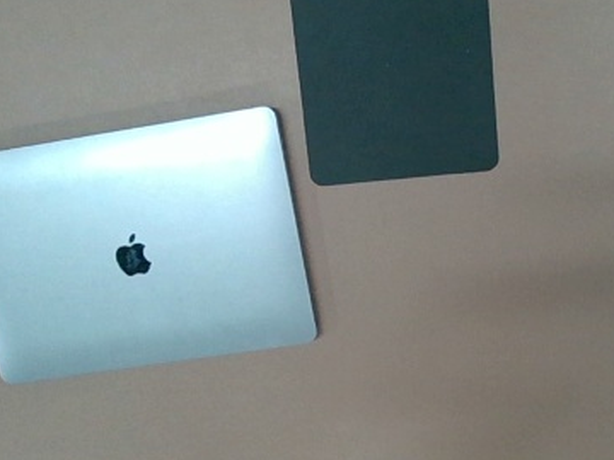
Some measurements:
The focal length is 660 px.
[request] What depth does the camera see pixel <503, 239> at? Give it in cm. Just the number.
[reply] 56.7
[request] I'd like the distance from the camera to pixel <365, 45>. Give it in cm. Just the number.
[reply] 55.8
[request] Tell me which of pixel <500, 9> and pixel <353, 457> sits nearer to the lens.
[reply] pixel <500, 9>
[request] Range to pixel <483, 372>? Give it in cm. Just the number.
[reply] 59.0
[request] At what distance from the camera does pixel <74, 312> appear? Give it in cm. Just the number.
[reply] 63.3
